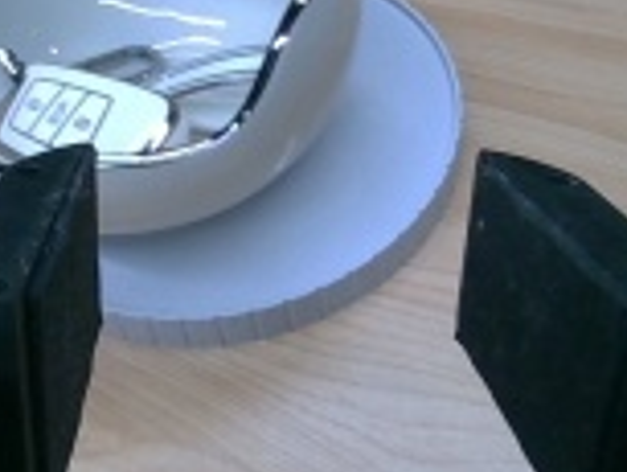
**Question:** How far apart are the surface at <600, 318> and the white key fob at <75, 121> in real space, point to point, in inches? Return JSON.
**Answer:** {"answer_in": 7.9}

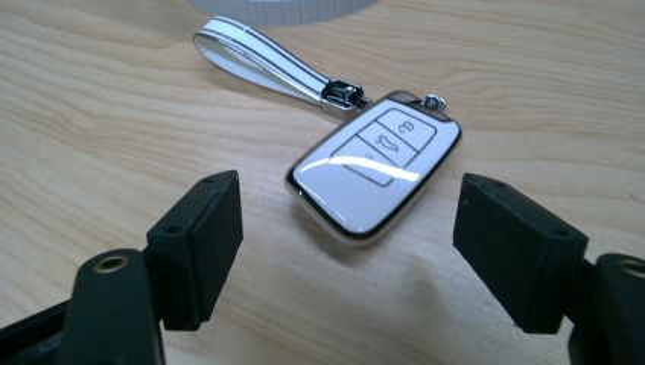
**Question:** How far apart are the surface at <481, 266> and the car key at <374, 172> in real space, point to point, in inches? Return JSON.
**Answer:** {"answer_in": 1.9}

